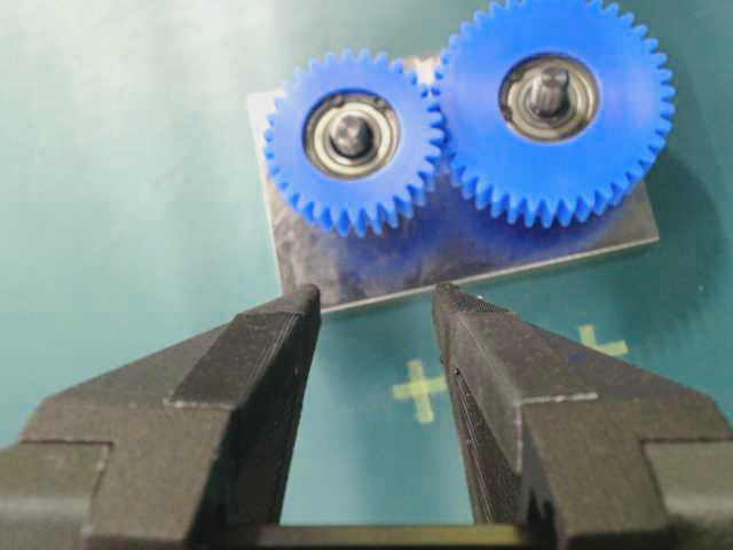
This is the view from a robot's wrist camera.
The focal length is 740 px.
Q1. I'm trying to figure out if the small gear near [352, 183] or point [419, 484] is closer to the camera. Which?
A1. small gear near [352, 183]

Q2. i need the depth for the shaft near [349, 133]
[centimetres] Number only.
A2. 25.0

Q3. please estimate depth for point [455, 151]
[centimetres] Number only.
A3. 25.5

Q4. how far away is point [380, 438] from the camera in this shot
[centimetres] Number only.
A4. 30.0

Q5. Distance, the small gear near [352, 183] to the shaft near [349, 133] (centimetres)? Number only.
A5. 1.7

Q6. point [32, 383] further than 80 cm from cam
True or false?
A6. false

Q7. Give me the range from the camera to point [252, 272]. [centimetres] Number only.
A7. 32.1

